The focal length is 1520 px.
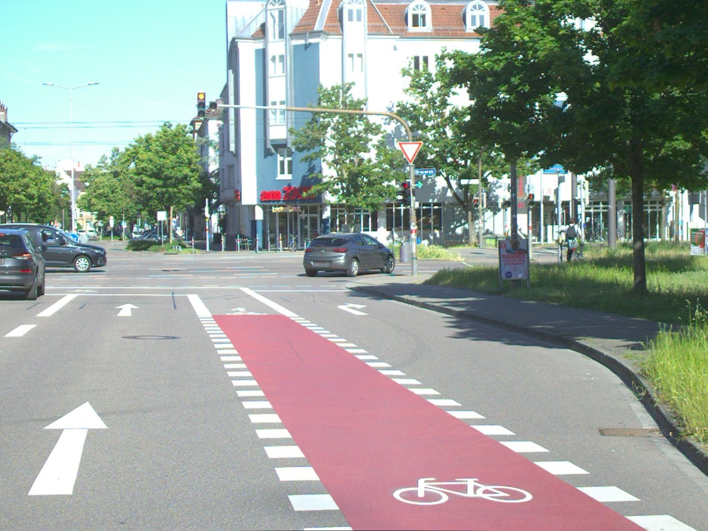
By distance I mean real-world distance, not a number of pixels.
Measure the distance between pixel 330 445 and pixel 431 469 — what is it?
4.24 feet

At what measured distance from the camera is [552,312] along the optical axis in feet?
91.4

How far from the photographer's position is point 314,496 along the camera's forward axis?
915 centimetres

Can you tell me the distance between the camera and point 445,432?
1218cm

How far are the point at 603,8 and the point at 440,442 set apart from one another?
681 inches

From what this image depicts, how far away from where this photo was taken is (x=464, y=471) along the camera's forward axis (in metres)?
10.1

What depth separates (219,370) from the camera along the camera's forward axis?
17.7 metres

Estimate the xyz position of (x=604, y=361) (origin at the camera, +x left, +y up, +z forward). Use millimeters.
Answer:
(-3146, -1195, 19024)

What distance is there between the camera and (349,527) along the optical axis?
8.17 metres

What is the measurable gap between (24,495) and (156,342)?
42.9 ft

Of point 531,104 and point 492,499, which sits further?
point 531,104

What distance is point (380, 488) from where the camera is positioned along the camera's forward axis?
9.48 meters

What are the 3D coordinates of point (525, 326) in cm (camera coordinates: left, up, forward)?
(-279, -98, 2463)

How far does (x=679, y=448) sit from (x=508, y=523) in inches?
139

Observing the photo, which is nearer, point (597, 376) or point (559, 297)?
point (597, 376)

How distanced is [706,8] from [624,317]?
7174 millimetres

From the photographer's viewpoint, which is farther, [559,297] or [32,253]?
[32,253]

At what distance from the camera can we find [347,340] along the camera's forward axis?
22.7m

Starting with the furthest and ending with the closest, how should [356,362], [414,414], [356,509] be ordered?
[356,362] > [414,414] > [356,509]

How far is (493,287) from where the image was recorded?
36.7m

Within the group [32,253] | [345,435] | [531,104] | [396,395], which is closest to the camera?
[345,435]

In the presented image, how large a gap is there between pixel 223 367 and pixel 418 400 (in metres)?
4.22

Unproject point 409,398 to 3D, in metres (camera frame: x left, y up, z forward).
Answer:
(-0.54, -1.28, 14.70)
